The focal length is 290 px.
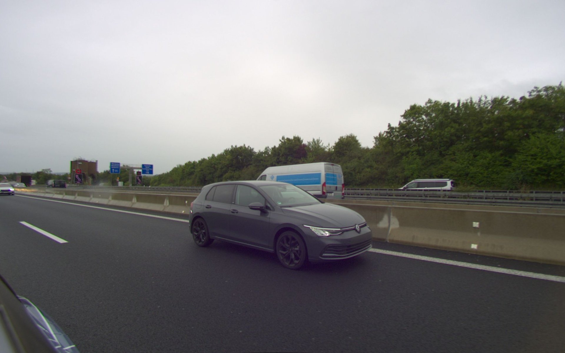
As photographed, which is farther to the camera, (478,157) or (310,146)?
(310,146)

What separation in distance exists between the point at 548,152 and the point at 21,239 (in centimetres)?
4404

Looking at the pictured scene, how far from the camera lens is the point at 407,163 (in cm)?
4298

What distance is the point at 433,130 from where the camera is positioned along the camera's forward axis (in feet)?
141

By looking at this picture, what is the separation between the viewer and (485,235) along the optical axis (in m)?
5.67

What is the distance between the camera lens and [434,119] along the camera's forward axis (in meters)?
43.8

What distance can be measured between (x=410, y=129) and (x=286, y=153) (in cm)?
2713

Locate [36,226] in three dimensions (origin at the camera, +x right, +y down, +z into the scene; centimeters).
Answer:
(-833, 170, 1014)

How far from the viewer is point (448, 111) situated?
143 feet

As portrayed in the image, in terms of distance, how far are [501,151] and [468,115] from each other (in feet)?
29.0

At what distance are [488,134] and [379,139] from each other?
2180cm

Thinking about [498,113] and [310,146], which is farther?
[310,146]

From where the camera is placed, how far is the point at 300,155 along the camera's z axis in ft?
211

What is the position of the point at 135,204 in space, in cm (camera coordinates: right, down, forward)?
(-771, 150, 1586)

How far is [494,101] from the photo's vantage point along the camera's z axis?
132ft

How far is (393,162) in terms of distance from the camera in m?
47.5

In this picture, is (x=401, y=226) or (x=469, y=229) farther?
(x=401, y=226)

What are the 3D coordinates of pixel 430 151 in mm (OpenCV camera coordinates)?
(24665, -3817, 47483)

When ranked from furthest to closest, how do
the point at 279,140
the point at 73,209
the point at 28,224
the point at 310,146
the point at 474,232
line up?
the point at 279,140 > the point at 310,146 > the point at 73,209 > the point at 28,224 > the point at 474,232

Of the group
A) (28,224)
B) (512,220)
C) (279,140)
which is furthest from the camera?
(279,140)

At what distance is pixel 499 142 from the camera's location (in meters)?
36.4

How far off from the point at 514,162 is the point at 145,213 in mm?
41445

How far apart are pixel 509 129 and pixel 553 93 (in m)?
6.54
